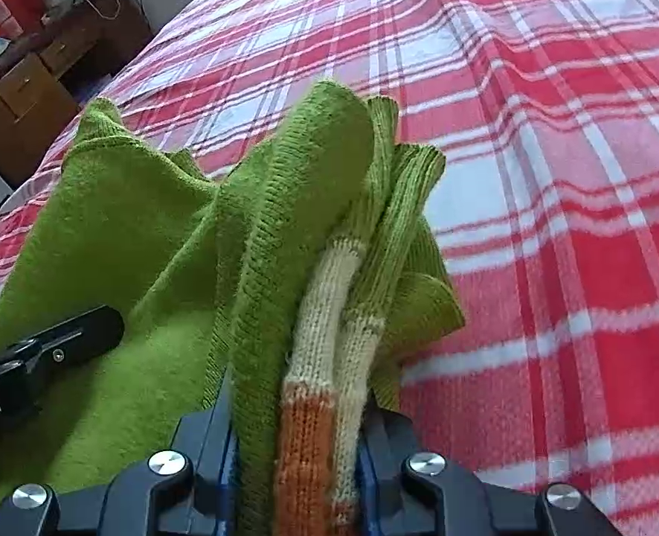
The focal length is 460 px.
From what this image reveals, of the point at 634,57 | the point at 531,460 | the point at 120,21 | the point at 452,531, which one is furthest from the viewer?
the point at 120,21

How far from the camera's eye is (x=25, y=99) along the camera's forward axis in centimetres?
134.3

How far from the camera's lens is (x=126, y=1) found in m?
1.910

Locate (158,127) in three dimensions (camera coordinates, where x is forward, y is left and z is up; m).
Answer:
(0.385, 0.153, 0.126)

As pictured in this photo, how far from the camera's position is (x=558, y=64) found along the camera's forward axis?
0.690 feet

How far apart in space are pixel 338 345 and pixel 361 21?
344mm

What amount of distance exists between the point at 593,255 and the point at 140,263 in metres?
0.183

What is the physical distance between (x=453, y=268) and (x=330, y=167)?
76mm

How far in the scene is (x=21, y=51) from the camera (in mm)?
1327

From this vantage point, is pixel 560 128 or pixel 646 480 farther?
pixel 560 128

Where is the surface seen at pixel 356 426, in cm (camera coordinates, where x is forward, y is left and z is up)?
(9.2, -0.6, -3.3)

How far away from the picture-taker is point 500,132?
19.4 cm

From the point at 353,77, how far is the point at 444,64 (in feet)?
0.213

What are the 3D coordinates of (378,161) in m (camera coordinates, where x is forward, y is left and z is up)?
(0.120, -0.013, 0.028)

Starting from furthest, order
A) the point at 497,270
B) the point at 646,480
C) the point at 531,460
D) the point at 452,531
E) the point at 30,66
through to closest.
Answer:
the point at 30,66
the point at 497,270
the point at 531,460
the point at 646,480
the point at 452,531

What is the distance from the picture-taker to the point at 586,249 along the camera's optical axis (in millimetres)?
137

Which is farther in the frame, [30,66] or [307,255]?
[30,66]

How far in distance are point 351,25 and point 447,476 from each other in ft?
1.230

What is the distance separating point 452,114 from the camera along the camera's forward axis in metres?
0.221

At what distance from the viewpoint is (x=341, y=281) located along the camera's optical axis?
0.102 m

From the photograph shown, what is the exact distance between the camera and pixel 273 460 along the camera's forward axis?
8.9 cm

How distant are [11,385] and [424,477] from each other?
0.144 meters

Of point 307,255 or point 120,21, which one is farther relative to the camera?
point 120,21
